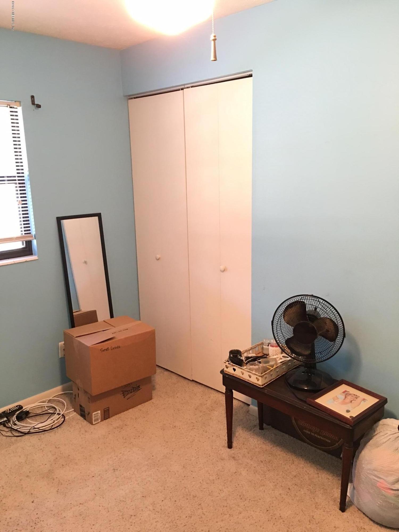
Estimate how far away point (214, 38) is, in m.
1.111
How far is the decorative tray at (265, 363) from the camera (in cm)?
250.0
